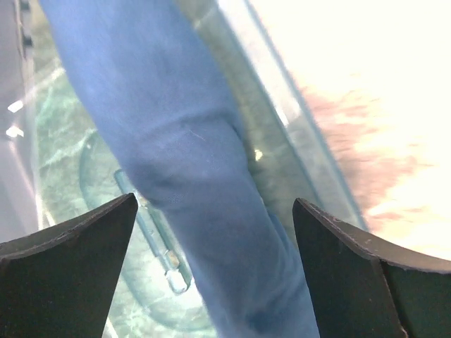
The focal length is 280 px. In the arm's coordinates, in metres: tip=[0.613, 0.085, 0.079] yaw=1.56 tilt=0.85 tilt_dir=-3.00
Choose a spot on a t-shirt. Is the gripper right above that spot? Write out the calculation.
T-shirt: at (190, 163)
Going straight down, the gripper lands at: (214, 203)
Gap right in the image ~ -0.013 m
Gap up in the image ~ 0.022 m
Image right, in the arm's axes = (cos(yaw), sin(yaw)) = (cos(1.56), sin(1.56)) = (0.011, 1.000)
Image up, in the arm's axes = (-sin(yaw), cos(yaw)) = (-1.000, 0.011)
Move = gap right * image right + gap up * image up = -0.013 * (0.011, 1.000) + 0.022 * (-1.000, 0.011) = (-0.022, -0.013) m
Goal = tip + move = (0.613, 0.085) + (-0.022, -0.013) = (0.591, 0.072) m
Length of the move = sqrt((-0.022)**2 + (-0.013)**2) = 0.026 m
Lined up (within 0.02 m)? 0.026 >= 0.02, so no
